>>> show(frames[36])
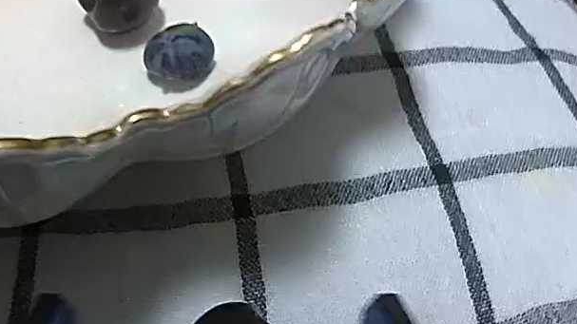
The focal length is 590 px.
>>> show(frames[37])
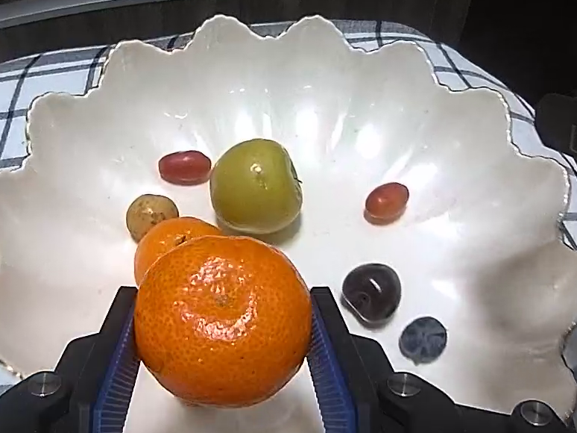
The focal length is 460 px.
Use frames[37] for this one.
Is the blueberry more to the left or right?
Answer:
right
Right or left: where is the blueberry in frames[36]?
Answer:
left
